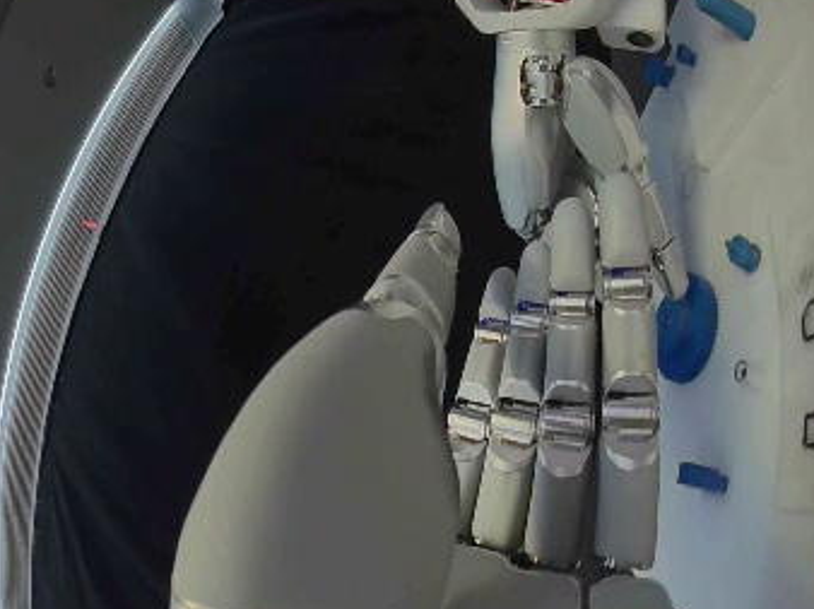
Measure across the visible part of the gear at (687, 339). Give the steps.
Real span ≈ 4.8 cm
Edges: (687, 292), (687, 381)
Span in pixels = 381 − 292 = 89 px
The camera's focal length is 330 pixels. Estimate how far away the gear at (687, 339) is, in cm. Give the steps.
Depth = focal length × real span / span in pixels = 330 × 4.8 / 89 = 17.8 cm
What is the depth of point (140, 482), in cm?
66.4
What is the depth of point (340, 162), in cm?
72.0
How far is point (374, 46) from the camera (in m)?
0.792
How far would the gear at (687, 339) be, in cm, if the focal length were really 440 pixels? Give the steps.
Depth = focal length × real span / span in pixels = 440 × 4.8 / 89 = 23.7 cm
